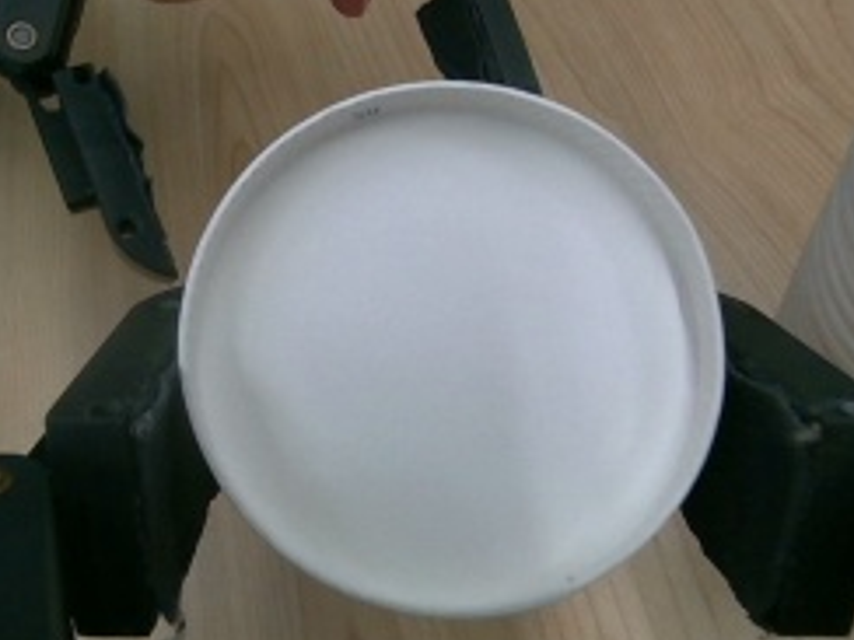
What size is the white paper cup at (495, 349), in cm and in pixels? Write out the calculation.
Physical span ≈ 5.4 cm
Endpoints: (180, 349), (722, 349)
Apparent span = 722 - 180 = 542 px
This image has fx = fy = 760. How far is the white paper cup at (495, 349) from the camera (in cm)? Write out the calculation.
Depth = focal length * physical span / apparent span = 760 * 5.4 / 542 = 7.6 cm
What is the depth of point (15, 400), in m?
0.254
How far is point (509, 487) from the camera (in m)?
0.075
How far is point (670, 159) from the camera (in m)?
0.249
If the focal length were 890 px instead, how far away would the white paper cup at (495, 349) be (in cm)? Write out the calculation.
Depth = focal length * physical span / apparent span = 890 * 5.4 / 542 = 8.9 cm
